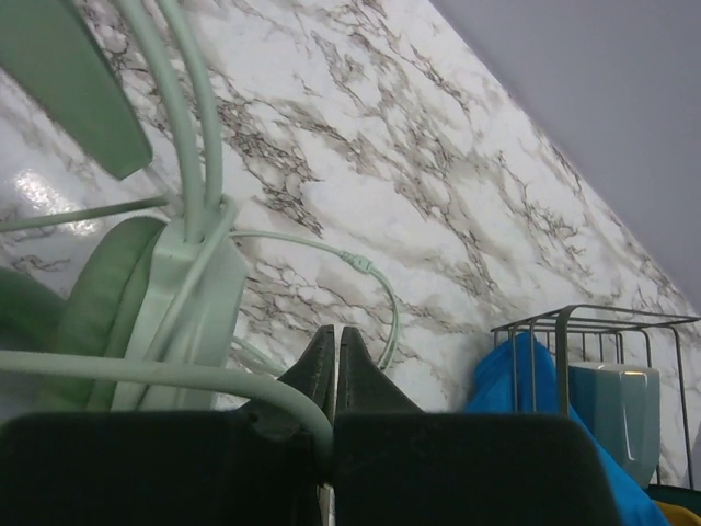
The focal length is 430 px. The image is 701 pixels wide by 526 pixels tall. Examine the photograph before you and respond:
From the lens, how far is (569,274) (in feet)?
1.743

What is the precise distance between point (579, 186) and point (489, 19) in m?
0.243

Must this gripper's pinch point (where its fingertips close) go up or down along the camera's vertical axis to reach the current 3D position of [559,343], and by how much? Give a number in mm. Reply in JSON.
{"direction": "down", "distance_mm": 42}

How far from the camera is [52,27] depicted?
0.386ft

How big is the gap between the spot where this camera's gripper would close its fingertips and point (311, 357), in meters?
0.049

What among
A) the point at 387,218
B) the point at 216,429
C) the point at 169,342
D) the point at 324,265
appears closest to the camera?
the point at 216,429

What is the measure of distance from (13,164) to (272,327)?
23.3 centimetres

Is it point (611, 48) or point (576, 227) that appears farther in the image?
point (576, 227)

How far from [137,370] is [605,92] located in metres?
0.566

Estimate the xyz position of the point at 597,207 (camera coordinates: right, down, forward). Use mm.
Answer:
(330, -78, 576)

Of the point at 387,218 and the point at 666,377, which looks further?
the point at 666,377

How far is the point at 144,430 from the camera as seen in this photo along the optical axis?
3.3 cm

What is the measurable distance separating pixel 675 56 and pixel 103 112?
1.706 feet

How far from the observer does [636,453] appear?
391 millimetres

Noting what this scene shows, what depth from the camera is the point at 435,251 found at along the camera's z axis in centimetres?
45.8

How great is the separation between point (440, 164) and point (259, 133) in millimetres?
203

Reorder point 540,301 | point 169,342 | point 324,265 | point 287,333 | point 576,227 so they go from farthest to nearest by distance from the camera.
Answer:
1. point 576,227
2. point 540,301
3. point 324,265
4. point 287,333
5. point 169,342

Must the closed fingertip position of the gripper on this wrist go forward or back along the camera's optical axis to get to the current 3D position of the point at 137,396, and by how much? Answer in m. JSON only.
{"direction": "back", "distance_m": 0.023}

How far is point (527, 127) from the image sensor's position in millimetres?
551

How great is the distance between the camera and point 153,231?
5.63 inches

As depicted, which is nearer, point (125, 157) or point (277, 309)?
point (125, 157)

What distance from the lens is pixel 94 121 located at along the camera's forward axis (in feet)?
0.407

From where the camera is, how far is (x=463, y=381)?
0.443 metres

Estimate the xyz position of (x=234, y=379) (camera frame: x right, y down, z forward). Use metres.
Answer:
(-0.023, 0.023, 0.085)

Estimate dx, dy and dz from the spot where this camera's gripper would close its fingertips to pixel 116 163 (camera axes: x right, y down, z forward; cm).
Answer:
(-6.6, -5.0, -1.9)

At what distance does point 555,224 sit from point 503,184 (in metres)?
0.091

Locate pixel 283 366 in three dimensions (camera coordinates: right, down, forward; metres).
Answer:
(-0.015, 0.022, 0.094)
